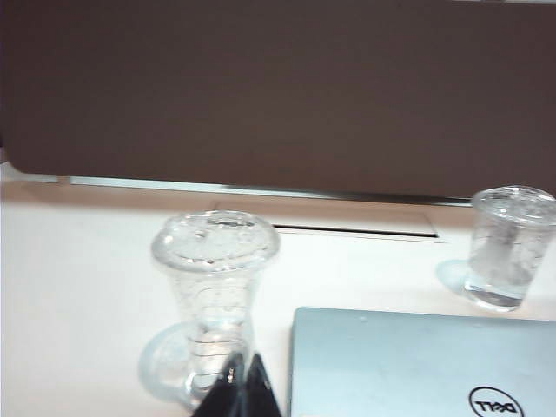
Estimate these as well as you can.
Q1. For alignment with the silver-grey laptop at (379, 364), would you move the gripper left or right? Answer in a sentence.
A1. Horizontally, the silver-grey laptop at (379, 364) is offset from the gripper to the right.

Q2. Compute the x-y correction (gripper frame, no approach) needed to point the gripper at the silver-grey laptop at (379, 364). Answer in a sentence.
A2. The sideways and vertical offset from the gripper's axis to the silver-grey laptop at (379, 364) is 9.2 centimeters right and 21.4 centimeters down.

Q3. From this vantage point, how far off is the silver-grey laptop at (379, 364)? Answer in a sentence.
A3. From the look of it, the silver-grey laptop at (379, 364) is 35.5 centimeters from the camera.

